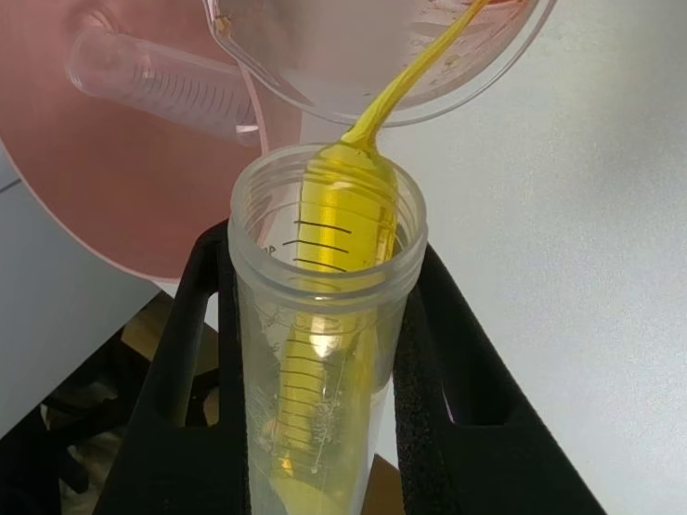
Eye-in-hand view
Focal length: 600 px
Operator: How far from the surface at (674, 4) is the surface at (669, 92)? A rough figure will do.
Robot: 0.03 m
Operator: How far from the surface at (146, 23) is the surface at (63, 73)? A rough figure will do.
Robot: 0.05 m
Operator: How far from the surface at (174, 78) is the surface at (656, 483)? A rough figure will do.
Robot: 0.29 m
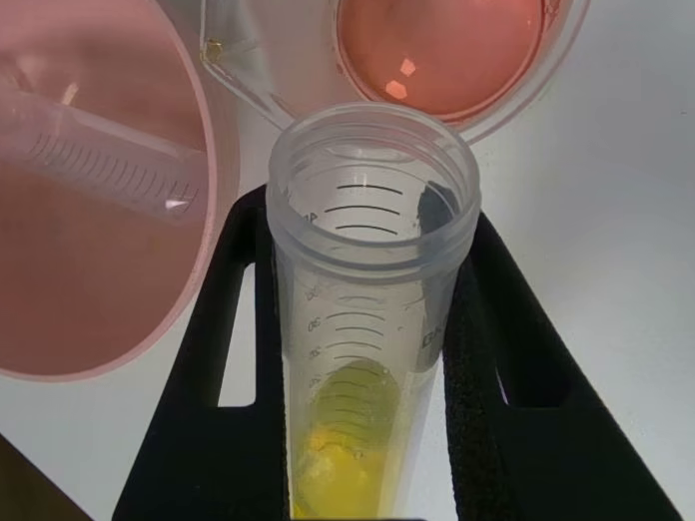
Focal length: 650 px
Operator: How far from the surface at (2, 501) is the surface at (316, 244)? A rough figure will do.
Robot: 1.63 m
Operator: How far from the surface at (50, 413) is the surface at (664, 41)? A rough figure will do.
Robot: 0.32 m
Operator: How far from the surface at (93, 431) is the surface at (9, 358)? A rough figure will do.
Robot: 0.12 m
